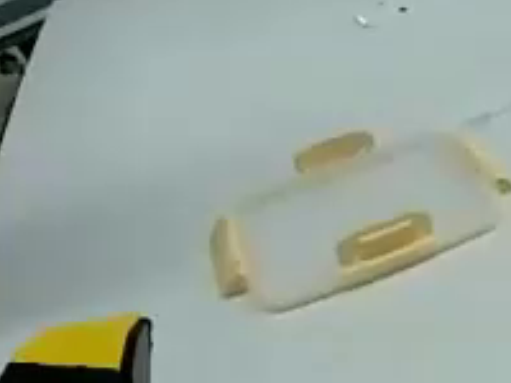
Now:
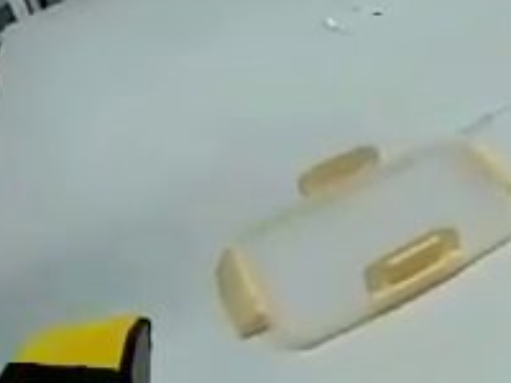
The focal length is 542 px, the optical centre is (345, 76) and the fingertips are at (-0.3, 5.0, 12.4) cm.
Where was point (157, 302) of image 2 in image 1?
[155, 262]
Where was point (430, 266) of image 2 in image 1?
[403, 248]
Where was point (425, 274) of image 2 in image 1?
[398, 254]
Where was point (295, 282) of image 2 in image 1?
[278, 252]
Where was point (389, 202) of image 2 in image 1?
[378, 187]
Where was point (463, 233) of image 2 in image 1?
[436, 220]
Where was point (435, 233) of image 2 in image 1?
[409, 217]
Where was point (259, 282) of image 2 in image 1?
[244, 248]
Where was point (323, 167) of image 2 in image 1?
[320, 146]
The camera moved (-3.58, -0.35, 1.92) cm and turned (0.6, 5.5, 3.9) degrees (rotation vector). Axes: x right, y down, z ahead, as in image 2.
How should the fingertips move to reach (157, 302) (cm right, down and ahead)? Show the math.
Same point in image 1: (155, 262)
Lens distortion: too large to triangulate
Depth by eye ~ 31.6 cm
Right of the camera ~ -12.3 cm
Down from the camera ~ 14.7 cm
Offset = (right, down, depth) - fingertips = (-12.3, 14.7, 31.6) - (-0.3, 5.0, 12.4) = (-12.0, 9.7, 19.2) cm
Between the fingers? no
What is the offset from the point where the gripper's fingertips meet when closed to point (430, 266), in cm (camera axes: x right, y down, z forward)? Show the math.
Same point in image 1: (403, 248)
Lens distortion: large, but it has little effect on this depth
Corrected for the turn = (403, 248) rotated by (-0.6, -5.5, -3.9) degrees = (363, 251)
Shift in x = 363 - 430 = -67 px
Pixels from centre = 363 - 345 = 18 px
Depth = (focal length * move right - pixels from centre * move ahead) / shift = (542 * (-3.58) - 18 * 1.92) / (-67) = (-1940.36 - 34.56) / (-67) = -1974.92 / (-67) = 29.5 cm
Right of the camera ~ 4.9 cm
Down from the camera ~ 10.9 cm
Offset = (right, down, depth) - fingertips = (4.9, 10.9, 29.5) - (-0.3, 5.0, 12.4) = (5.2, 5.9, 17.1) cm
Between the fingers? no
